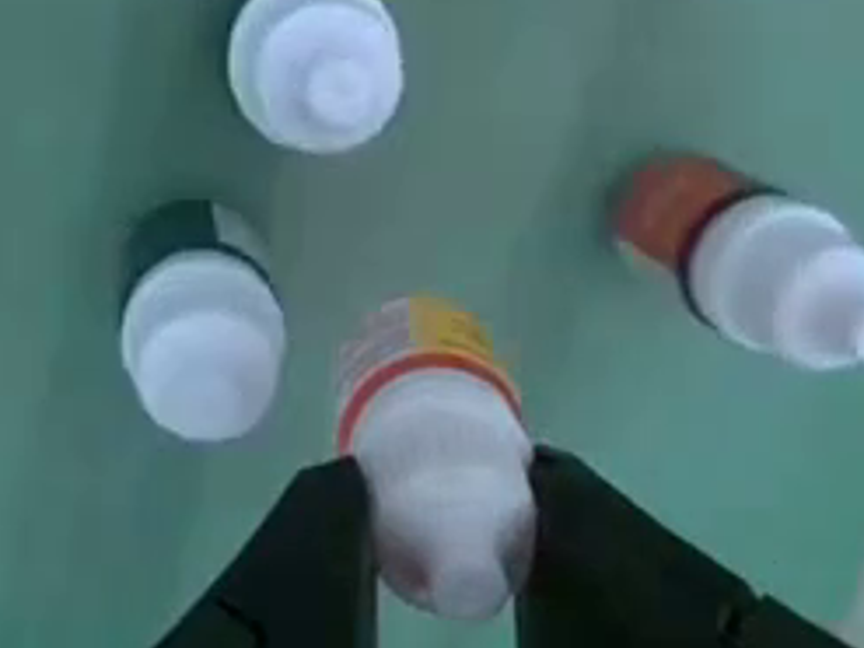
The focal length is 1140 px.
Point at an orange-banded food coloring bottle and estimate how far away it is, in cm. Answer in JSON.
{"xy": [425, 411], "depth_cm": 10.0}
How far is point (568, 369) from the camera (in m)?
0.170
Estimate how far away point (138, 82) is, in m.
0.144
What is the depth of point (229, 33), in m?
0.144
